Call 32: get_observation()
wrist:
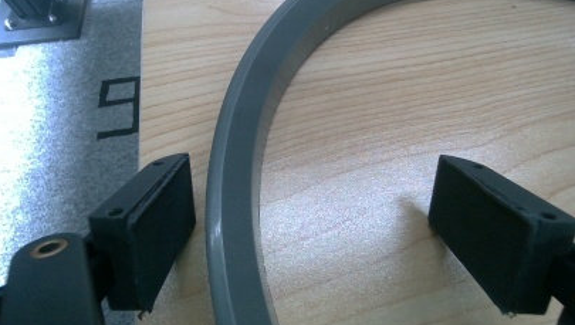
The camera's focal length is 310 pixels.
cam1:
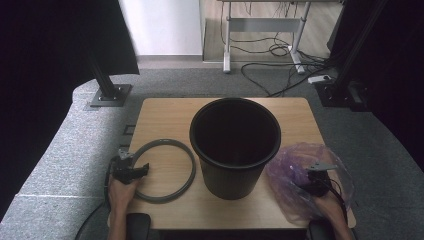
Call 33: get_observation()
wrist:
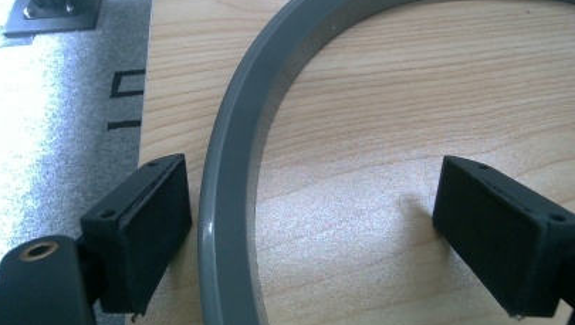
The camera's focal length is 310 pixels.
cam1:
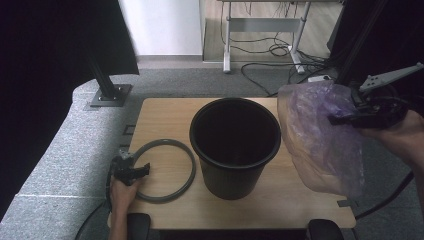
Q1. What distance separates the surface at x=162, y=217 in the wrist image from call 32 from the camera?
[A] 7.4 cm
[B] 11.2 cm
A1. A

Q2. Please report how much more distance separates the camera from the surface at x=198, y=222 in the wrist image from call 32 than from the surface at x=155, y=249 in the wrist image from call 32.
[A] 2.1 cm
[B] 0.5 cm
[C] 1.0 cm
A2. A

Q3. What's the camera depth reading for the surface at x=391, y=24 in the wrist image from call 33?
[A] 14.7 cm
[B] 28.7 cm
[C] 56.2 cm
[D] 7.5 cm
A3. A

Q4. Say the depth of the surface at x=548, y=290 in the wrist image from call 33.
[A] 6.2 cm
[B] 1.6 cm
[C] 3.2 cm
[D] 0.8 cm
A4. A

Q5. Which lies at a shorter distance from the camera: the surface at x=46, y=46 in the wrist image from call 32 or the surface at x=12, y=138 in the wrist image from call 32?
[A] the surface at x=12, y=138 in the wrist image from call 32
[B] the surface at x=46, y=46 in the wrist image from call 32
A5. A

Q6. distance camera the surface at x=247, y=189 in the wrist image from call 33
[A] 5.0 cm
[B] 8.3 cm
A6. B

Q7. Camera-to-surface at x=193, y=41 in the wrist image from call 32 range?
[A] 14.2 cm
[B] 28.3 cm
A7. A

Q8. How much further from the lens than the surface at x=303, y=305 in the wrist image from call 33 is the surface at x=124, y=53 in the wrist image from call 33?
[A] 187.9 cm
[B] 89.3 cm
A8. B

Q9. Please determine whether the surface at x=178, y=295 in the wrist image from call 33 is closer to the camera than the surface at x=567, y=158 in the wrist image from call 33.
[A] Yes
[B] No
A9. A

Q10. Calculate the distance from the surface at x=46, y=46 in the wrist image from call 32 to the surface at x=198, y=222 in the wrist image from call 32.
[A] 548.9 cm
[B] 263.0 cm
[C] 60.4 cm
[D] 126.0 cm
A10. D

